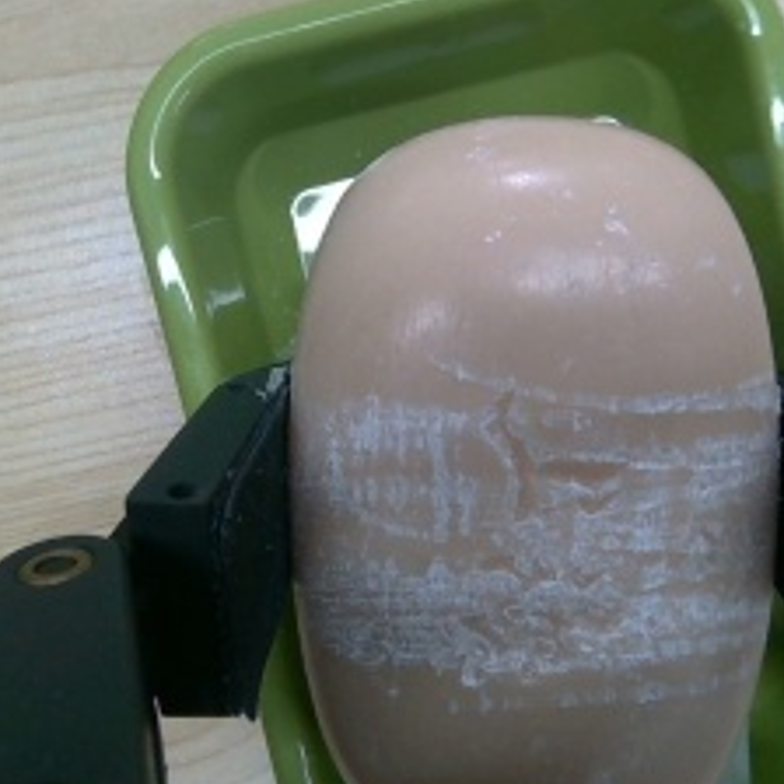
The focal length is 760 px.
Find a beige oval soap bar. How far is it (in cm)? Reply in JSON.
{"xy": [533, 470], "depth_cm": 7.6}
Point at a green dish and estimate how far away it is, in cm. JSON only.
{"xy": [309, 85], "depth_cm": 11.4}
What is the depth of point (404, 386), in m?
0.076
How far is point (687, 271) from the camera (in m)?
0.077
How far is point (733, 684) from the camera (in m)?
0.083
